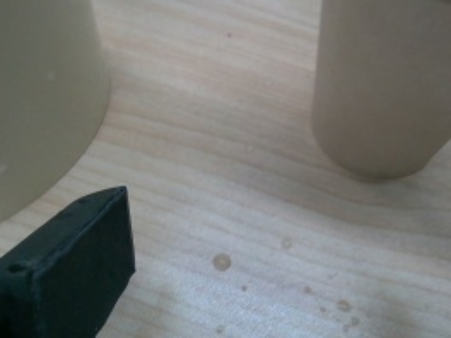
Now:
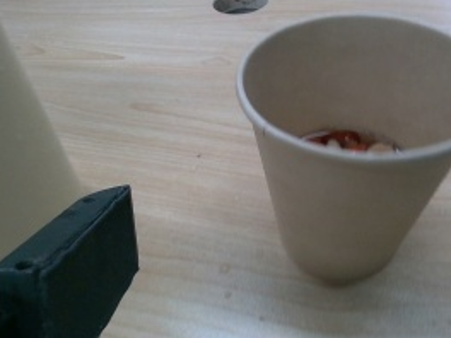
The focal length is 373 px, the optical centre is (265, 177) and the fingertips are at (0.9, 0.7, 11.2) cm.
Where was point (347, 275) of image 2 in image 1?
[381, 171]
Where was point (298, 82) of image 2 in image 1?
out of view
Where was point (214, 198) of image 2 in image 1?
[243, 79]
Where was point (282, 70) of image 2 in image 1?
out of view
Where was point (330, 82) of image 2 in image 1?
out of view
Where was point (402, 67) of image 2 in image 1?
out of view
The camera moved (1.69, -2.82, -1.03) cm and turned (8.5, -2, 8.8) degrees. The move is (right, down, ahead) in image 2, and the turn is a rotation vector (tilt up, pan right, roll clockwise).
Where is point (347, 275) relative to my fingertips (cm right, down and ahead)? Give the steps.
Same point in image 1: (381, 171)
Lens distortion: small
With the camera's turn undone = (381, 171) rotated by (-8.5, 2, -8.8) degrees = (398, 208)
Disparity in y = 208 - 275 = -67 px
Pixels from centre = 208 - 177 = 31 px
Depth = (focal length * move down - pixels from centre * move ahead) / disparity = (373 * (-2.82) - 31 * (-1.03)) / (-67) = (-1051.86 - (-31.93)) / (-67) = -1019.93 / (-67) = 15.2 cm
Right of the camera = (x - centre x) * depth / focal length = (347 - 265) * 15.2 / 373 = 3.3 cm
Down from the camera = (y - centre y) * depth / focal length = (275 - 177) * 15.2 / 373 = 4.0 cm
Offset = (right, down, depth) - fingertips = (3.3, 4.0, 15.2) - (0.9, 0.7, 11.2) = (2.4, 3.3, 4.0) cm
Between the fingers? no
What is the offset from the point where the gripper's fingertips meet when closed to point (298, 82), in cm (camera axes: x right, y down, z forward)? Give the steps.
Same point in image 1: out of view, so can't triangulate
Depth: about 15.1 cm
Right of the camera = (x - centre x) * depth / focal length = (298 - 265) * 15.1 / 373 = 1.3 cm
Down from the camera = (y - centre y) * depth / focal length = (82 - 177) * 15.1 / 373 = -3.8 cm
Offset = (right, down, depth) - fingertips = (1.3, -3.8, 15.1) - (0.9, 0.7, 11.2) = (0.4, -4.5, 3.9) cm
Between the fingers? no
